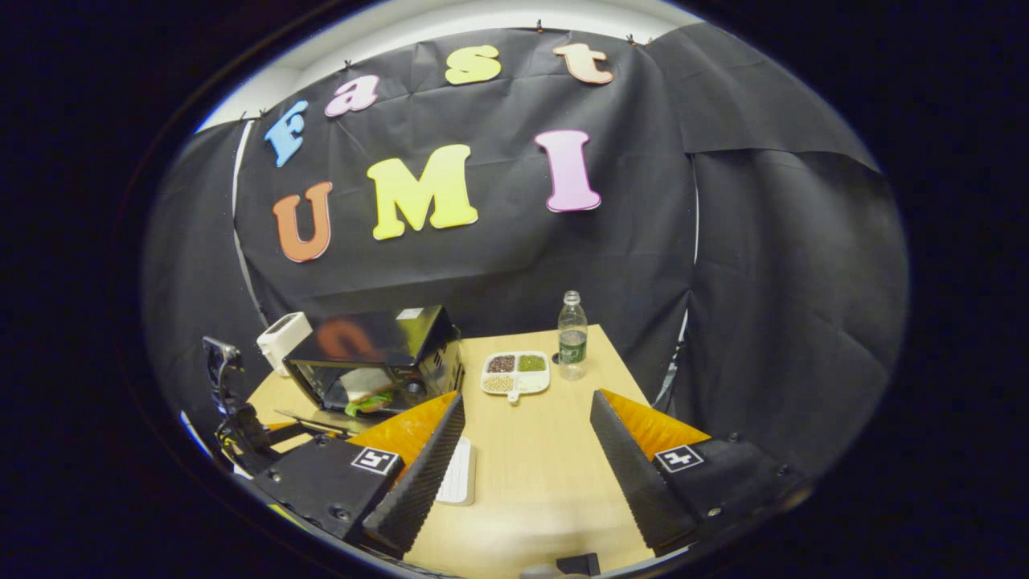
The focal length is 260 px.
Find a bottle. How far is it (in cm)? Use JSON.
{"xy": [573, 316], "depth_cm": 48.8}
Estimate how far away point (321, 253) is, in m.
0.703
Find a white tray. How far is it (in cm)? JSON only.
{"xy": [530, 380], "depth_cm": 54.7}
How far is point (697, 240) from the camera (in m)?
0.720
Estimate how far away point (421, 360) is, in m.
0.379
